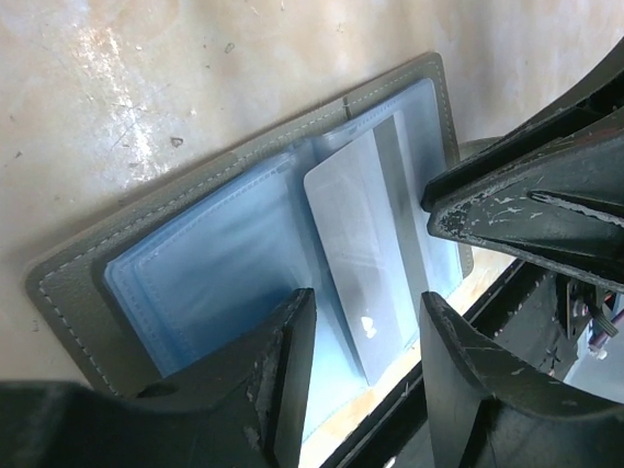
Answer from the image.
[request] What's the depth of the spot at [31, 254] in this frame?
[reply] Measured from the camera, the spot at [31, 254] is 4.2 inches away.
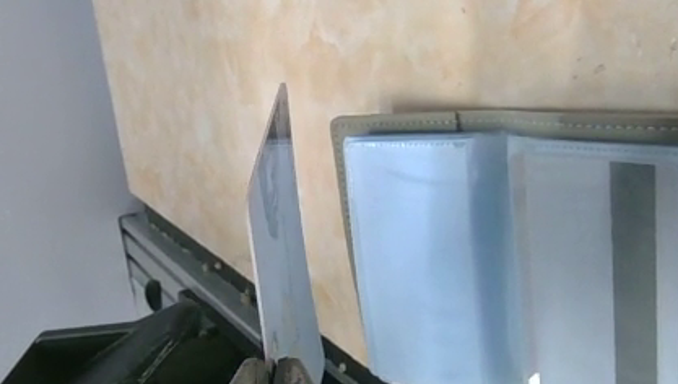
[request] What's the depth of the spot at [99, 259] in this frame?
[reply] Measured from the camera, the spot at [99, 259] is 29.8 inches away.
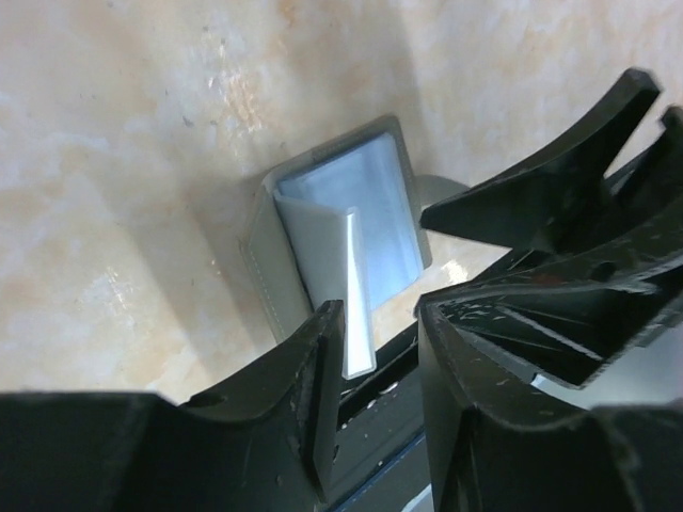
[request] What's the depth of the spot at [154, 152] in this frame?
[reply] Measured from the camera, the spot at [154, 152] is 8.1 inches away.
